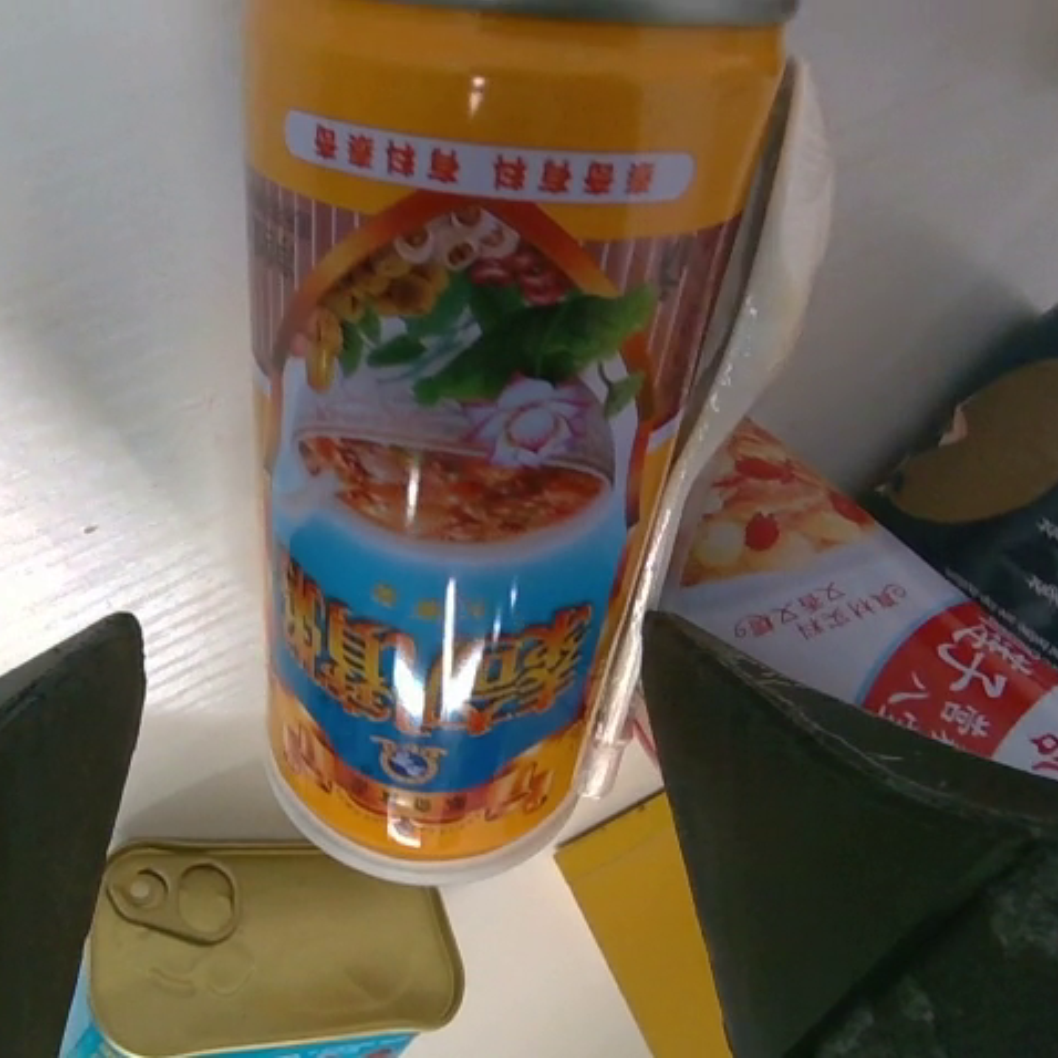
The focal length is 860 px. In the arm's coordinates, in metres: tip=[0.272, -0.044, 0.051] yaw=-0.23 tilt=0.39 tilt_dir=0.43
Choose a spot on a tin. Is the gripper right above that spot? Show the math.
Tin: at (492, 251)
Where the gripper would land: (390, 635)
Gap right in the picture ≈ 0.005 m
Gap up in the picture ≈ 0.073 m
Picture right, in the arm's axes = (cos(yaw), sin(yaw)) = (cos(-0.23), sin(-0.23)) = (0.974, -0.228)
Picture up, in the arm's axes = (-sin(yaw), cos(yaw)) = (0.228, 0.974)
Move = gap right * picture right + gap up * picture up = 0.005 * (0.974, -0.228) + 0.073 * (0.228, 0.974) = (0.022, 0.070) m
Goal = tip + move = (0.272, -0.044) + (0.022, 0.070) = (0.294, 0.026) m
Length of the move = sqrt(0.022^2 + 0.070^2) = 0.073 m
Lined up (within 0.02 m)? 0.073 >= 0.02, so no
